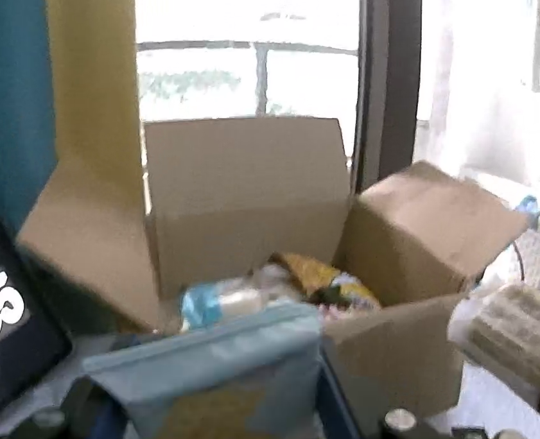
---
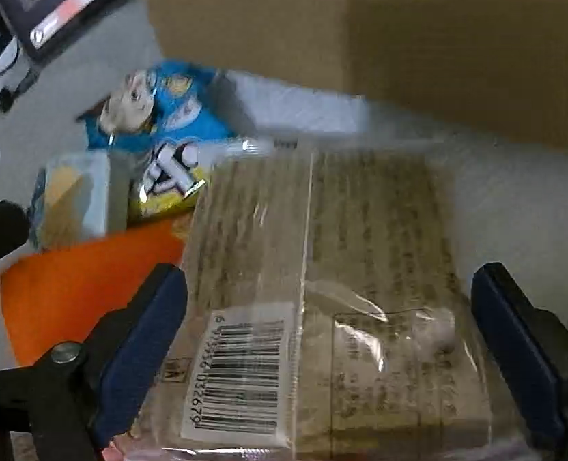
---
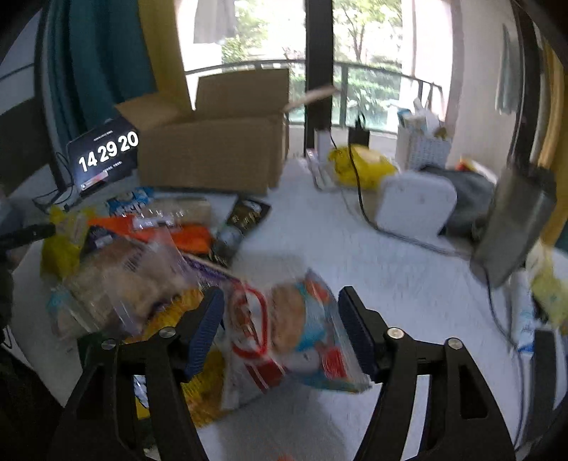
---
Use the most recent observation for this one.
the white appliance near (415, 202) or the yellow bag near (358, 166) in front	The white appliance
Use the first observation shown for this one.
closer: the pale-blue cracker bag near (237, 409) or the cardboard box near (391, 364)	The pale-blue cracker bag
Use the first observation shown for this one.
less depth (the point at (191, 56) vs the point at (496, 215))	The point at (496, 215)
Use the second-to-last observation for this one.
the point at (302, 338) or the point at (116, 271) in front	The point at (302, 338)
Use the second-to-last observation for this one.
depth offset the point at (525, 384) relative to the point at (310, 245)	-1.8 inches
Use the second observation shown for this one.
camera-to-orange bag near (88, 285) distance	6.1 inches
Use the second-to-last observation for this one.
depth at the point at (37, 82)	14.1 inches
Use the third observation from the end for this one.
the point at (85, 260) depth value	9.6 inches
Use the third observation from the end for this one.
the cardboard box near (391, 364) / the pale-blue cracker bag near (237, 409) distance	9.2 inches
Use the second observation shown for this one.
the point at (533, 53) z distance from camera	4.1 inches
